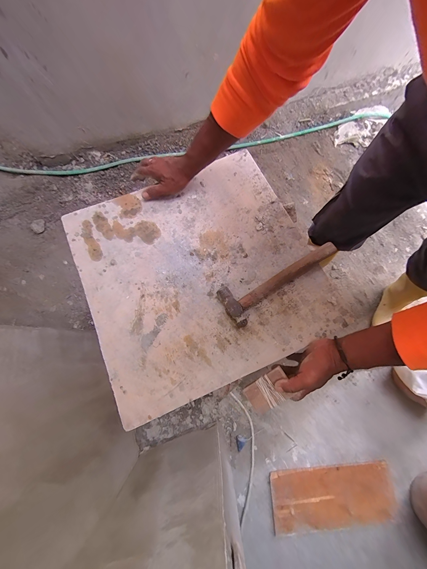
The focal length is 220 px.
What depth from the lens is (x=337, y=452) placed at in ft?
2.95

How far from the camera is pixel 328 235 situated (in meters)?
0.71

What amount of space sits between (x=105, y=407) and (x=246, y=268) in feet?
1.94

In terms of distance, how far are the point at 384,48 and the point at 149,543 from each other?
2133 millimetres

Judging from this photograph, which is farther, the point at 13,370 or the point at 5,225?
the point at 5,225

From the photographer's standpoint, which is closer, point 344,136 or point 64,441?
point 64,441

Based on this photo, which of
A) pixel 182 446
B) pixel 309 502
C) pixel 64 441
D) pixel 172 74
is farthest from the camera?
pixel 172 74

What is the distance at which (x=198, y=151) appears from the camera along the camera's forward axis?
1.494 ft

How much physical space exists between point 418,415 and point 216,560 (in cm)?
106.6

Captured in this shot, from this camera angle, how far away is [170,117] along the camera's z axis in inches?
45.76

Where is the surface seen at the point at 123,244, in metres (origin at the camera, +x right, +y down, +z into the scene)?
(-0.209, -0.093, 0.523)

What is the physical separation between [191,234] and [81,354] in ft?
1.60

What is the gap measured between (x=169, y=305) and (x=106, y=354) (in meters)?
0.16

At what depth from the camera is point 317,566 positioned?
2.732 feet

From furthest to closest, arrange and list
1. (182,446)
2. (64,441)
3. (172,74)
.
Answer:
1. (172,74)
2. (182,446)
3. (64,441)

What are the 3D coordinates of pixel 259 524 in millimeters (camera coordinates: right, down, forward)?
(174, 905, 844)

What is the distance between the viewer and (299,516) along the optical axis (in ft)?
2.74

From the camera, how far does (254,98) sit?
368mm

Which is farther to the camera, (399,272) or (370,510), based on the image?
(399,272)

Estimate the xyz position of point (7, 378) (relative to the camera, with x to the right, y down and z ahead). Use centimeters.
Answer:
(-38.6, 17.5, 41.9)

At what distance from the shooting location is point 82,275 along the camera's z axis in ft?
1.64

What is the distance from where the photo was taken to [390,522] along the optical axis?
0.87 metres

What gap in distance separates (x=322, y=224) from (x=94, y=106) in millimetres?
972
